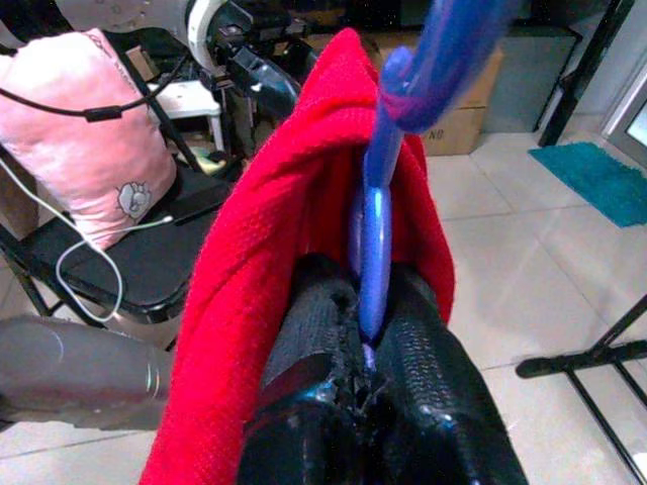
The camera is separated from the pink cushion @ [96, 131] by six hundred seventy-six millimetres.
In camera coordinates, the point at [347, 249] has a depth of one hundred millimetres.
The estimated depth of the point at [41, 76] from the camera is six hundred sixteen millimetres.
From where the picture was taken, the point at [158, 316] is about six hundred ninety-nine millimetres away.
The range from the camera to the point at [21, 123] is six hundred fifteen millimetres.
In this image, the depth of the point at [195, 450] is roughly seventy-two millimetres.
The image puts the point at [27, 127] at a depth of six hundred twenty-two millimetres.
